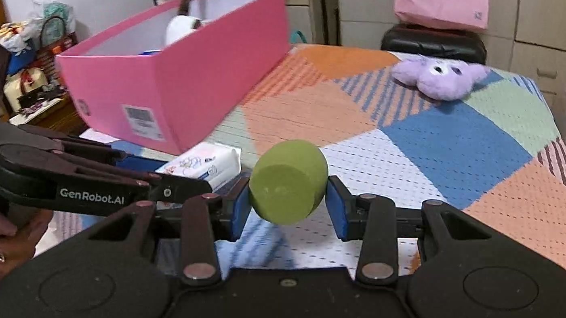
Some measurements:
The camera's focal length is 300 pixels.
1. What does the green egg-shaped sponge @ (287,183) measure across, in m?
0.034 m.
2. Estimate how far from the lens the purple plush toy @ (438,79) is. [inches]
11.6 in.
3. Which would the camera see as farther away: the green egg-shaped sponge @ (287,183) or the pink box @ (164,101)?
The pink box.
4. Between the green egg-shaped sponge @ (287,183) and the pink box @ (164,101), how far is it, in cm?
16.9 cm.
